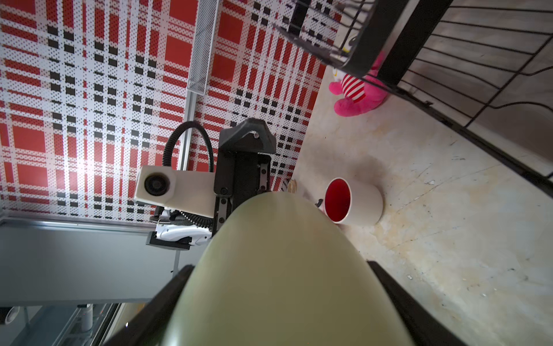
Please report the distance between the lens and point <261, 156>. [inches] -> 9.6in
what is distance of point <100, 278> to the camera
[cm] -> 84.5cm
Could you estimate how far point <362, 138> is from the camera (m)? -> 0.453m
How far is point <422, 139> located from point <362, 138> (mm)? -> 139mm
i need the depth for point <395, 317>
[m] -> 0.064m
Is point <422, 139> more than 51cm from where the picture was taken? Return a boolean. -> false
